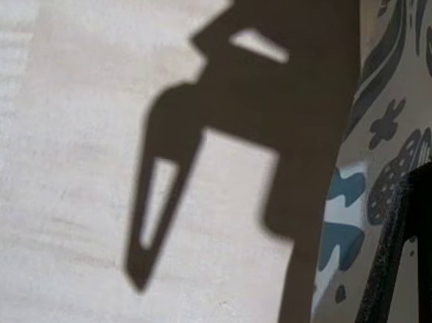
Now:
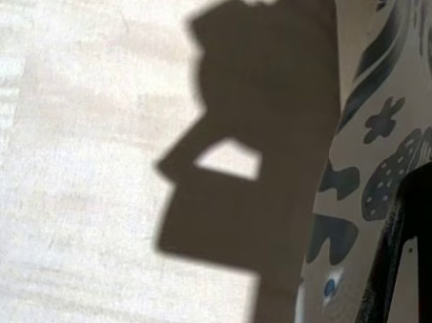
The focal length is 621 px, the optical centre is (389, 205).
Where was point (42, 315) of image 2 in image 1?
[53, 266]
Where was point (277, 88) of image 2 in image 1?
[296, 44]
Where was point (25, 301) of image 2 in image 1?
[36, 251]
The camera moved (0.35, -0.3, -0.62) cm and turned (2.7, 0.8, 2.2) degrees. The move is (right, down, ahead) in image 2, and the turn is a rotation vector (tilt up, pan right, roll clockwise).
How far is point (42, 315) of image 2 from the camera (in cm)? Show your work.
Same point in image 1: (53, 266)
Lens distortion: small
With the camera's turn undone = (53, 266) rotated by (-2.7, -0.8, -2.2) degrees = (43, 310)
Disparity in y = 310 - 315 = -5 px, too small to triangulate
Depth ≈ 20.2 cm
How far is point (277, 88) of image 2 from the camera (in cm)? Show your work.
Same point in image 1: (296, 44)
Lens distortion: small
With the camera's turn undone = (296, 44) rotated by (-2.7, -0.8, -2.2) degrees = (283, 78)
Disparity in y = 78 - 88 = -10 px
Pixels from centre = 78 - 205 = -127 px
Depth = (focal length * move down - pixels from centre * move ahead) / disparity = (621 * (-0.3) - (-127) * (-0.62)) / (-10) = (-186.3 - 78.74) / (-10) = -265.04 / (-10) = 26.5 cm
